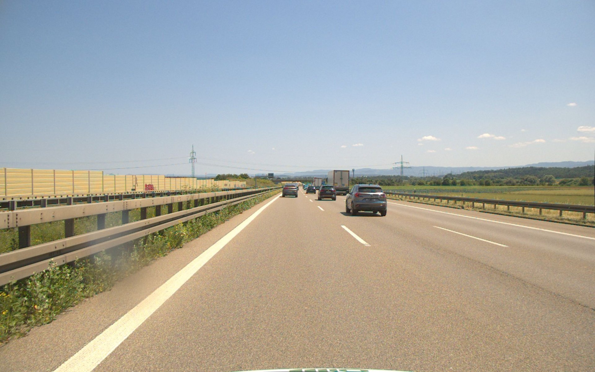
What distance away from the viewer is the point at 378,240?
14024 millimetres

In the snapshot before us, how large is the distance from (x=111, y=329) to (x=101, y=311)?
2.72ft

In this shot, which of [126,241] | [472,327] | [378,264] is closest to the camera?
[472,327]

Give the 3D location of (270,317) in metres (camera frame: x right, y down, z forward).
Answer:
(-0.37, 1.49, 5.82)

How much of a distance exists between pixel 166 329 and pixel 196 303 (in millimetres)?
1214

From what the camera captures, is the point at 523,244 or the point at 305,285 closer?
the point at 305,285

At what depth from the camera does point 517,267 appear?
31.5ft

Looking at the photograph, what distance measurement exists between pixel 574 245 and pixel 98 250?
11792mm

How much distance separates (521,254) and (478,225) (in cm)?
867

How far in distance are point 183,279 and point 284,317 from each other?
2858mm

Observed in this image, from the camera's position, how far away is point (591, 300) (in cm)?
682

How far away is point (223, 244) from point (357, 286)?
5843mm

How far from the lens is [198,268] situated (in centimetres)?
899

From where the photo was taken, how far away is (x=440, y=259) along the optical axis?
10650 millimetres

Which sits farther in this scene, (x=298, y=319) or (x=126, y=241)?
(x=126, y=241)

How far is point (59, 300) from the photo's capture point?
5.99 metres

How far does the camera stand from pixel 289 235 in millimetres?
15062

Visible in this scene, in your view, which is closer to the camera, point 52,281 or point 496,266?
point 52,281

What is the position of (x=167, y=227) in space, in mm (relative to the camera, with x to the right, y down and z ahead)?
(-3270, 1018, 12150)

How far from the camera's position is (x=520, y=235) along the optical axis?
16.0 metres

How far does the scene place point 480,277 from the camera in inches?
338

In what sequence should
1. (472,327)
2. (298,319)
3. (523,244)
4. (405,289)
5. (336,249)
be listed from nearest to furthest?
(472,327)
(298,319)
(405,289)
(336,249)
(523,244)

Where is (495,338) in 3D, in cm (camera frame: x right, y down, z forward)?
(198, 152, 515)
